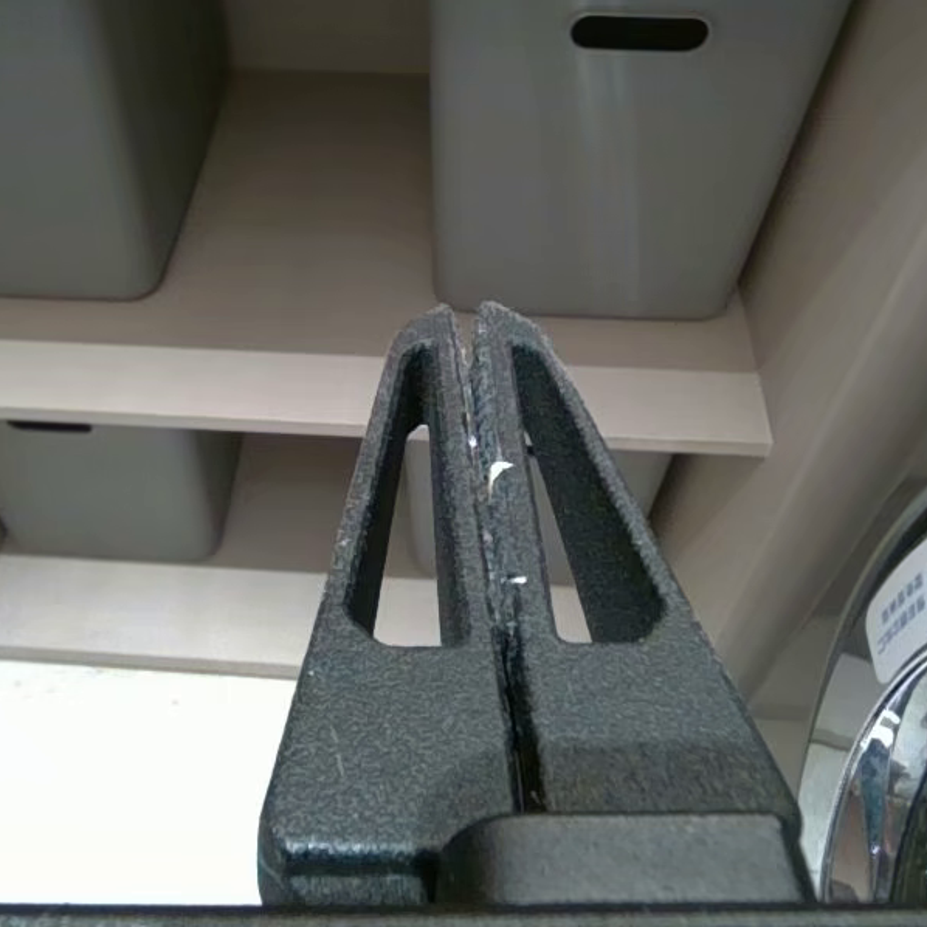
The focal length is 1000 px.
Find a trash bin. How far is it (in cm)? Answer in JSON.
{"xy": [623, 61], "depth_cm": 58.9}
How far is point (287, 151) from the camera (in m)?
0.93
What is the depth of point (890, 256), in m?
0.53
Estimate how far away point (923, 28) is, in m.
0.50
